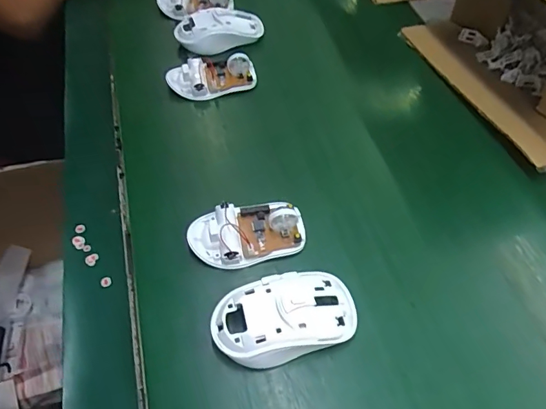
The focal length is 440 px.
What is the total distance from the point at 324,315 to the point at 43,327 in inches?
15.30

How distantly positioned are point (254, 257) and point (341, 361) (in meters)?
0.105

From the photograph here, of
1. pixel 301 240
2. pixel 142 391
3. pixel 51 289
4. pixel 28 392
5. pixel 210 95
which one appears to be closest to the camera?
pixel 142 391

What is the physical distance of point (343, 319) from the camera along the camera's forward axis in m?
0.323

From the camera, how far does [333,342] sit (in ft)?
1.036

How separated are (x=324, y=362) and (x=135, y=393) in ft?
0.450

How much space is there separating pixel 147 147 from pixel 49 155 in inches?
14.15

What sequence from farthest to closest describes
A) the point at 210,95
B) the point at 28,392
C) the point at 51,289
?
the point at 51,289 > the point at 28,392 > the point at 210,95

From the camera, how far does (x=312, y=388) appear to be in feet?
1.014

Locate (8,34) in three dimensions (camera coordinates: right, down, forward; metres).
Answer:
(-0.342, -0.220, 0.566)

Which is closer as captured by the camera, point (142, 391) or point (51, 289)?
point (142, 391)

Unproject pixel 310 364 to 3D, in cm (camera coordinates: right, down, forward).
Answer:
(2.8, 11.7, 32.0)

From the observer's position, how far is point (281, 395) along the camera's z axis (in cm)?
30.4

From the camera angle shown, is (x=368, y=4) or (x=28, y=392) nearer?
(x=28, y=392)

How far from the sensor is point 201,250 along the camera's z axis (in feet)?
1.199

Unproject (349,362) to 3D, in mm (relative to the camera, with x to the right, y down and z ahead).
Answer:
(57, 118, 326)

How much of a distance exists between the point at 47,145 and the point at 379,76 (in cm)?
55.3

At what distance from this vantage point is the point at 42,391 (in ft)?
1.757

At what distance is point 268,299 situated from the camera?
1.046 feet

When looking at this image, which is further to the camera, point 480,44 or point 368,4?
point 368,4

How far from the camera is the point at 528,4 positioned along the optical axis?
0.498m

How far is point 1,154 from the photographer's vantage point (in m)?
0.782

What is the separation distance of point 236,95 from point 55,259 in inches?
27.26
